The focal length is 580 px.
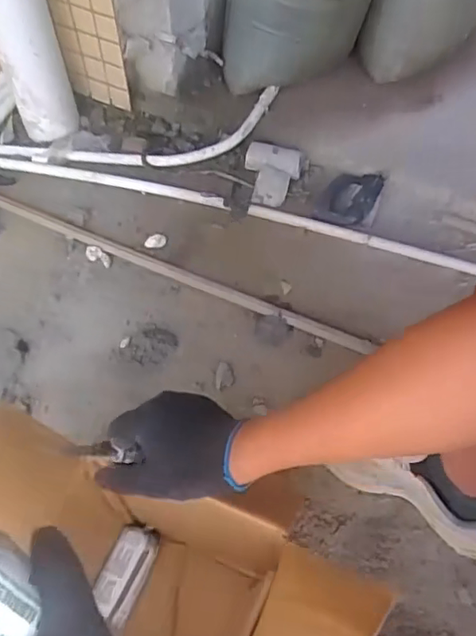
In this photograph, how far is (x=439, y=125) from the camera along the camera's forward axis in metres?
1.156

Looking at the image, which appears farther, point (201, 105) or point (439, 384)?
point (201, 105)

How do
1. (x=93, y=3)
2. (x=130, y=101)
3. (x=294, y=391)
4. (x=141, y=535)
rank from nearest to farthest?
(x=141, y=535) < (x=294, y=391) < (x=93, y=3) < (x=130, y=101)

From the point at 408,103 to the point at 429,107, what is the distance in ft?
0.142

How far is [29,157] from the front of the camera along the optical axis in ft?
3.644

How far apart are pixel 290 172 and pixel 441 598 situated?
72.3 cm

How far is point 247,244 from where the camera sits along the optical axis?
1.006 metres

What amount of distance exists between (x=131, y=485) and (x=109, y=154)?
75.8 cm

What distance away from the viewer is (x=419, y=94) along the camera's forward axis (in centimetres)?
113.5

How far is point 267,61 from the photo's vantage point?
1.075 m

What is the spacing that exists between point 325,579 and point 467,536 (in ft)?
1.021

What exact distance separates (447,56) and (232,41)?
0.436m

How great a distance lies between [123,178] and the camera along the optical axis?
1090 mm

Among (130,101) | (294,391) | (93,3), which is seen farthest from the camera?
(130,101)

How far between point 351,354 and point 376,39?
0.621 metres

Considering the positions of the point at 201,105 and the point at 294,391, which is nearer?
the point at 294,391

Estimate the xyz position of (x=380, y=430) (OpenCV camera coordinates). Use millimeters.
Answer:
(109, 85, 439)

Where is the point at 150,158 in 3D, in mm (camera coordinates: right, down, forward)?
(-164, -302, 1095)

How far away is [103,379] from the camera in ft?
2.904

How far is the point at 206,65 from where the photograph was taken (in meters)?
1.127

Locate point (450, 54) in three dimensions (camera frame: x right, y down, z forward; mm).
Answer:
(431, -533, 1131)

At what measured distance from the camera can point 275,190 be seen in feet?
3.468

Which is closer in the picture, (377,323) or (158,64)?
(377,323)
